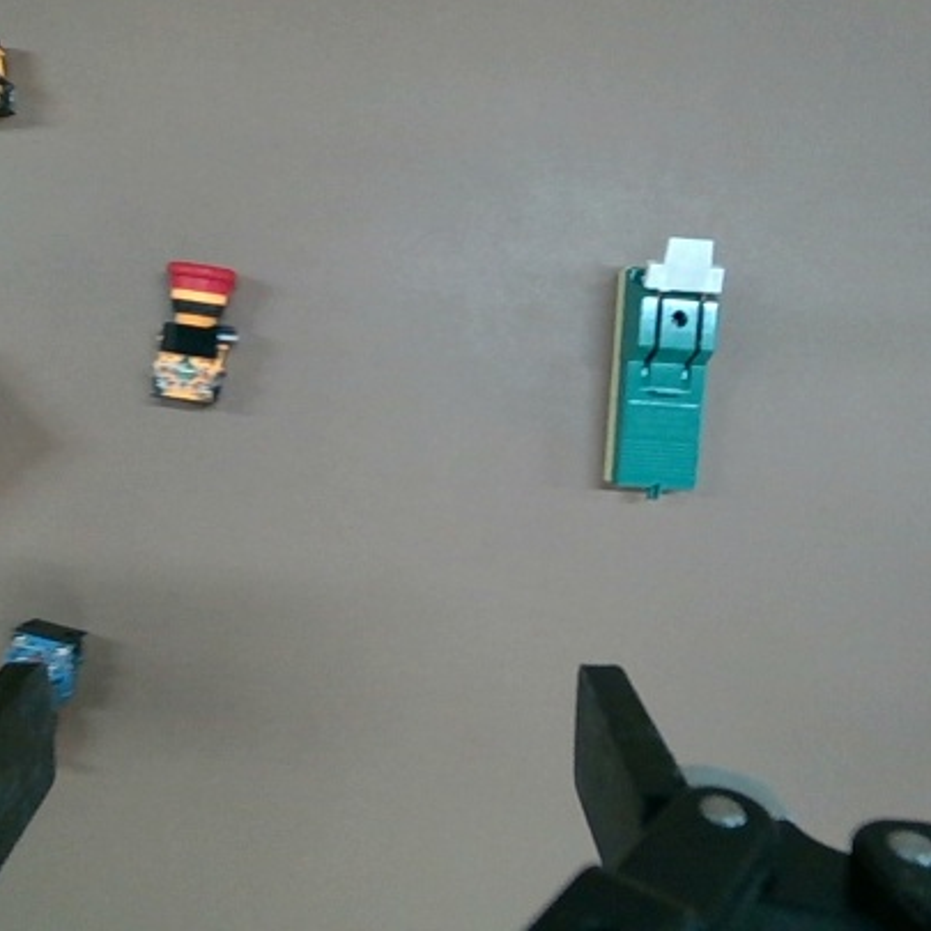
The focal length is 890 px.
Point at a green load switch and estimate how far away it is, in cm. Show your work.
Position in the image: (665, 299)
Edges: (654, 497), (674, 238)
Apparent span = sqrt((674 - 654)^2 + (497 - 238)^2) = 260 px
Actual span ≈ 13.9 cm
Depth = focal length * actual span / apparent span = 890 * 13.9 / 260 = 47.6 cm
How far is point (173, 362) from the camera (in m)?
0.478
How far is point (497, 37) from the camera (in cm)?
50.5
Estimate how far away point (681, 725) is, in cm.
50.7
